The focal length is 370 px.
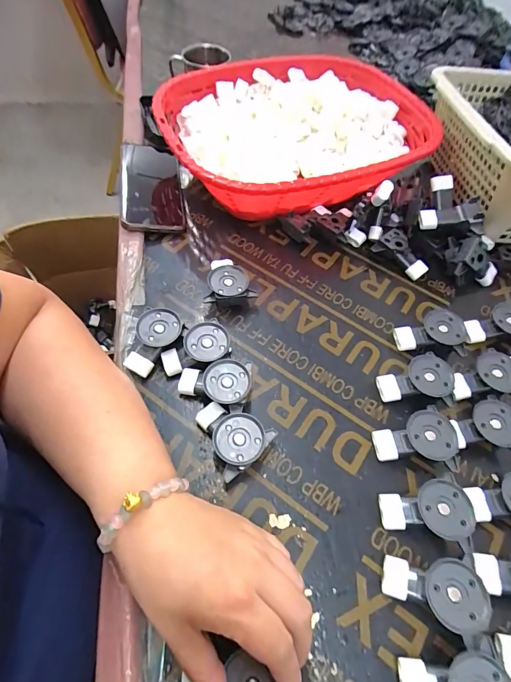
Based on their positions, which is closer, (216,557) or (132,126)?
(216,557)

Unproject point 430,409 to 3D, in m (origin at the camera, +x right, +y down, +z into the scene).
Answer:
(0.159, 0.062, 0.337)

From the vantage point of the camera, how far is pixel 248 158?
53.7 cm

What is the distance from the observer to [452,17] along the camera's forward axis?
0.755 metres

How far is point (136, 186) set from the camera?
64.2 cm

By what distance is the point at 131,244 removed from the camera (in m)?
0.439

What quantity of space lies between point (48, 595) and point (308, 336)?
31.3 centimetres

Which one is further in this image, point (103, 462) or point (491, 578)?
point (491, 578)

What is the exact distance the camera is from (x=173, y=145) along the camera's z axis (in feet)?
1.373

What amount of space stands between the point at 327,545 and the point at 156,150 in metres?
0.550

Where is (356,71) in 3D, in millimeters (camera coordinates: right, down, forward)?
(147, -393, 542)

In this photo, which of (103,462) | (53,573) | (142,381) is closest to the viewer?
(103,462)

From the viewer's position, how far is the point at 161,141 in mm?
525

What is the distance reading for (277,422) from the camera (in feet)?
1.141

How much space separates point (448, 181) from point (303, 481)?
0.386 m

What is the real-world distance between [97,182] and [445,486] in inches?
63.18

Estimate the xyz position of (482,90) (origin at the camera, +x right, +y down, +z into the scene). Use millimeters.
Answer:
(331, -364, 539)

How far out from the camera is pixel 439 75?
49.9 cm

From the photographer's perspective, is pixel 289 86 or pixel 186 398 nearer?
pixel 186 398

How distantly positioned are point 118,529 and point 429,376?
0.969 feet

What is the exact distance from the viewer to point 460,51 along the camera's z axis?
719mm

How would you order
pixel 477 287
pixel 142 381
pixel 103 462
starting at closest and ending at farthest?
pixel 103 462 → pixel 142 381 → pixel 477 287

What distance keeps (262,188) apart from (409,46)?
658 millimetres
